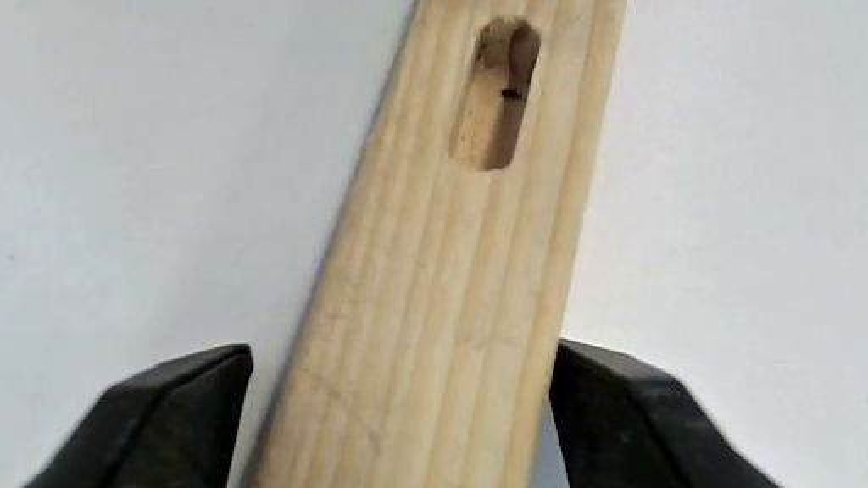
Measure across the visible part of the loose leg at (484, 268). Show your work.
True size ~ 4.3 cm
Edge pixels: (335, 239), (569, 286)
Size in the image = sqrt((569 - 335)**2 + (286 - 239)**2) = 239 px
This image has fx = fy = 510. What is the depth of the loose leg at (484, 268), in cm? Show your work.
Depth = focal length * true size / size in the image = 510 * 4.3 / 239 = 9.2 cm
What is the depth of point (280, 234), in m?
0.12
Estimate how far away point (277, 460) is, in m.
0.09
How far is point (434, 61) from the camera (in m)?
0.10
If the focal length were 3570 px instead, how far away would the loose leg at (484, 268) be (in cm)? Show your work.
Depth = focal length * true size / size in the image = 3570 * 4.3 / 239 = 64.2 cm
